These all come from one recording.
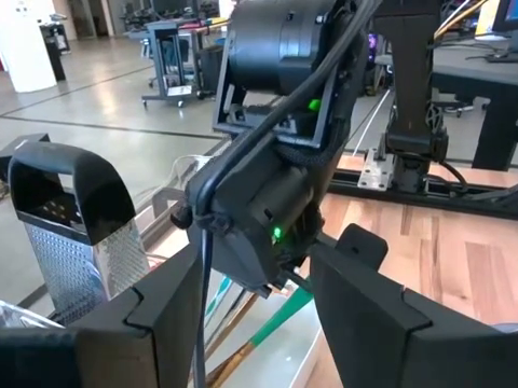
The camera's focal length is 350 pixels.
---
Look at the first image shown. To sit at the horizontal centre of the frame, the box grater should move right.
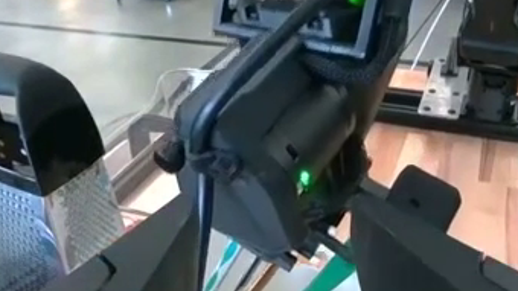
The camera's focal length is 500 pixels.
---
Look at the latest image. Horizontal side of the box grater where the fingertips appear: right
